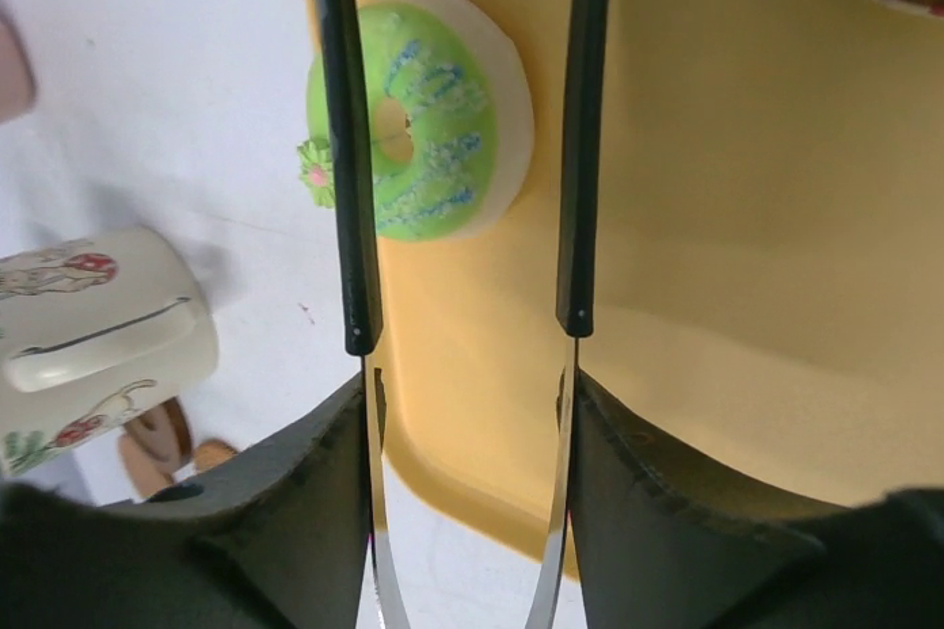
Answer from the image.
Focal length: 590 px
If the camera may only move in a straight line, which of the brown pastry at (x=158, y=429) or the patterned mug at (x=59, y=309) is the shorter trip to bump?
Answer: The patterned mug.
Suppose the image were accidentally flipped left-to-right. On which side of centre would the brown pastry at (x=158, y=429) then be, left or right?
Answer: Right.
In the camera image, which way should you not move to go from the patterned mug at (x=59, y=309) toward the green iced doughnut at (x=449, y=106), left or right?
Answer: Left.
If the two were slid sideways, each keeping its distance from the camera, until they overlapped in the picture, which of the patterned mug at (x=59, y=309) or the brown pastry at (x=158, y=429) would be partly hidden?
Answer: The brown pastry.
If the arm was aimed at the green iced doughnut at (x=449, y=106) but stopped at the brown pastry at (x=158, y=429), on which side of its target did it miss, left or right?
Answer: Left.
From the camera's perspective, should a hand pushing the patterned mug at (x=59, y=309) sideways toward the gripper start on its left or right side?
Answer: Left.
